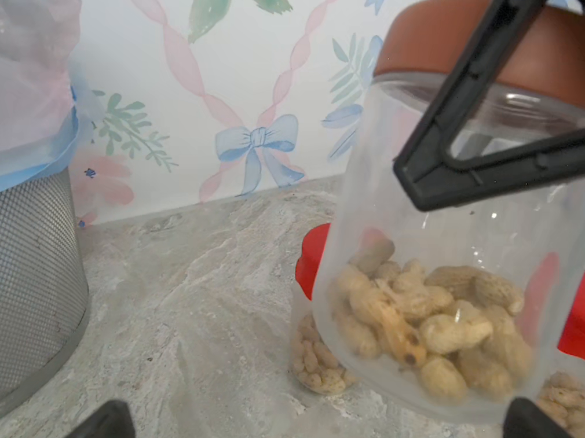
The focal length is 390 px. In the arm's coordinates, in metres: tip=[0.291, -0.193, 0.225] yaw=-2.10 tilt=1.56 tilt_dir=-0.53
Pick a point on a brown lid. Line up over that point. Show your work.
Brown lid: at (572, 61)
Where the gripper would land: below the picture
Error right in the picture ≈ 0.059 m
Error up in the picture ≈ 0.040 m
Picture right, in the arm's axes = (cos(yaw), sin(yaw)) = (cos(-2.10), sin(-2.10)) = (-0.505, -0.863)
Picture up, in the arm's axes = (-sin(yaw), cos(yaw)) = (0.863, -0.505)
Move = error right × picture right + error up × picture up = 0.059 × (-0.505, -0.863) + 0.040 × (0.863, -0.505) = (0.005, -0.071) m
Goal = tip + move = (0.291, -0.193) + (0.005, -0.071) = (0.296, -0.264) m
Length of the move = √(0.005² + (-0.071)²) = 0.071 m
Already lined up (within 0.02 m)? 0.071 ≥ 0.02, so no
